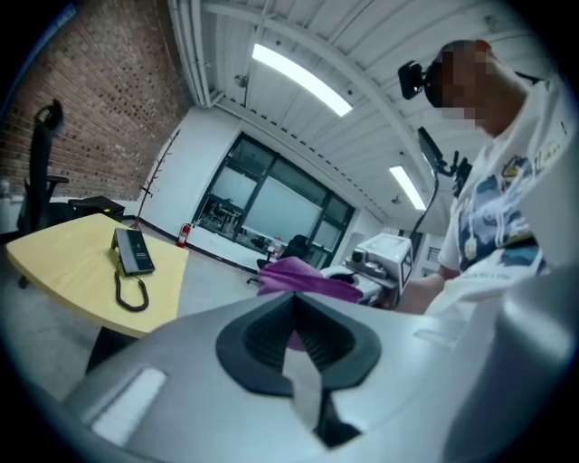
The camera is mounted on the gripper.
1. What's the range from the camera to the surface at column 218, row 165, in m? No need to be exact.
2.33 metres.
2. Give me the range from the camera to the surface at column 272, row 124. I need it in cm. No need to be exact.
233 centimetres.
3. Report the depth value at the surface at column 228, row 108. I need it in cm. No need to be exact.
199 centimetres.
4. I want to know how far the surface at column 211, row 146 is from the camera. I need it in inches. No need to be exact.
84 inches.
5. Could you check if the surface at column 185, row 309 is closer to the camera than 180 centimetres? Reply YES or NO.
YES.
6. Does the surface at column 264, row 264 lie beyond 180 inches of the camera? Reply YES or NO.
NO.
